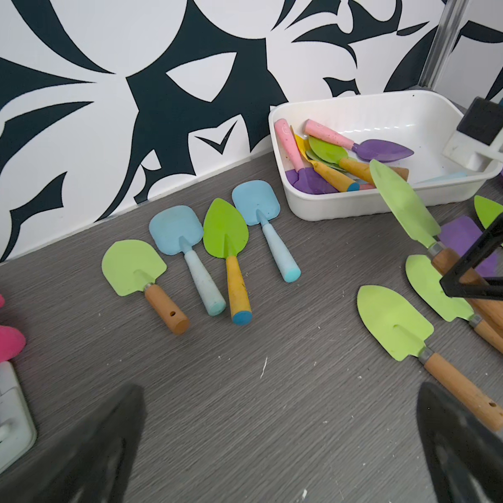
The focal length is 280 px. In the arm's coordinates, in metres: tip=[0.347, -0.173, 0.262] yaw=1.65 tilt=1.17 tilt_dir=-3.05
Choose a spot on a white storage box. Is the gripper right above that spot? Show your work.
White storage box: at (364, 203)
Spot straight below the gripper: (280, 462)
Offset right in the image ≈ 0.131 m
Offset up in the image ≈ 0.290 m
Image right, in the arm's axes = (cos(yaw), sin(yaw)) = (cos(1.65), sin(1.65)) = (-0.079, 0.997)
Image up, in the arm's axes = (-sin(yaw), cos(yaw)) = (-0.997, -0.079)
Move = offset right × image right + offset up × image up = 0.131 × (-0.079, 0.997) + 0.290 × (-0.997, -0.079) = (-0.299, 0.108) m
Target = tip + move = (0.347, -0.173) + (-0.299, 0.108) = (0.048, -0.065) m
Length of the move = √((-0.299)² + 0.108²) = 0.318 m
Lined up (within 0.02 m)? 0.318 ≥ 0.02, so no
